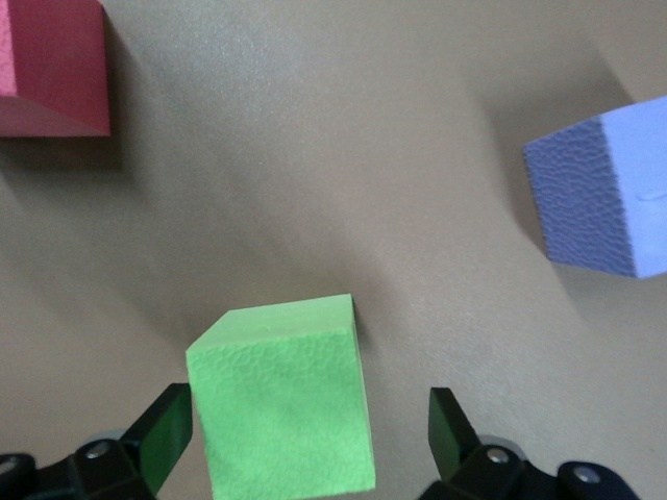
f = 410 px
Turn the picture a quarter turn counterclockwise: would the red block seen at [54, 96] be below or above the green block seen at [276, 379]? -> below
From the camera's view, does the red block seen at [54, 96] add to the count of things on the gripper's left side? -> yes
